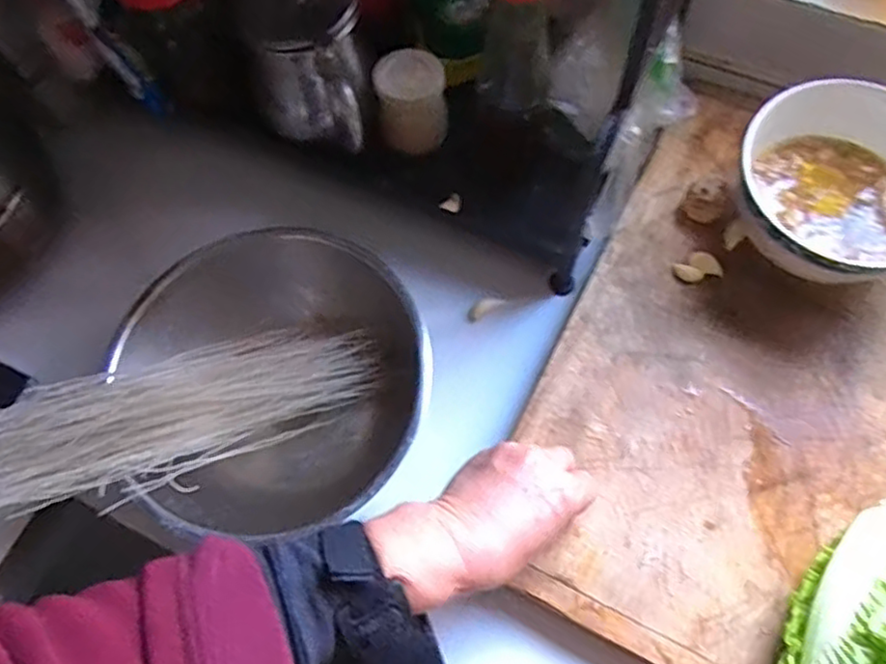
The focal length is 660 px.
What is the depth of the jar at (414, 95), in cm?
53.0
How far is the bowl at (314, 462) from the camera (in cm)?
48.0
